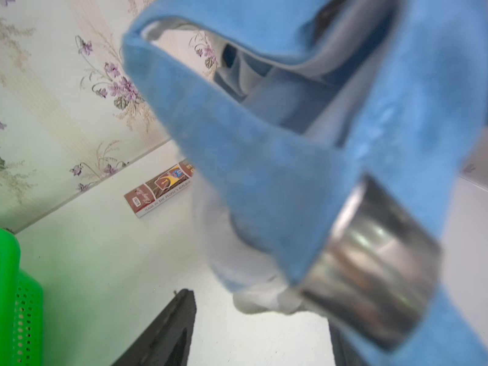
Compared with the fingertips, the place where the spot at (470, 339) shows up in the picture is lower.
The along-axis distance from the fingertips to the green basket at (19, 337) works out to 6.5 cm.
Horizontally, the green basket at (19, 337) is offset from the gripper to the left.
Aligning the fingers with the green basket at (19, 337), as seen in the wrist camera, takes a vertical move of 15.7 cm down.
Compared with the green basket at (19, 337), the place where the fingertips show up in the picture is higher.
